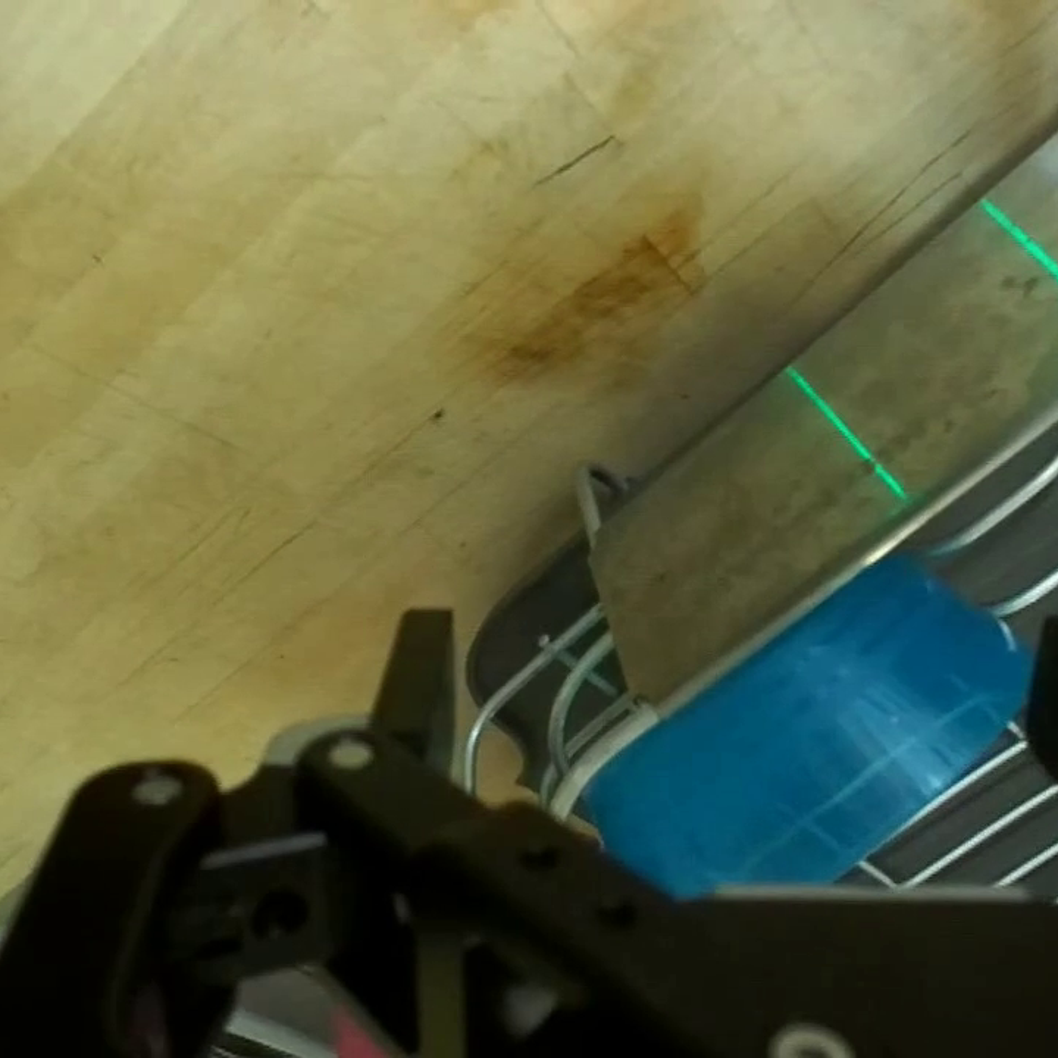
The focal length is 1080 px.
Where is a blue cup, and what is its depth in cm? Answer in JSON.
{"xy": [785, 773], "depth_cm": 21.5}
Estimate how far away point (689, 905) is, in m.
0.09
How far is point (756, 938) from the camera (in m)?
0.09
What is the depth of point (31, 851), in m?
0.40
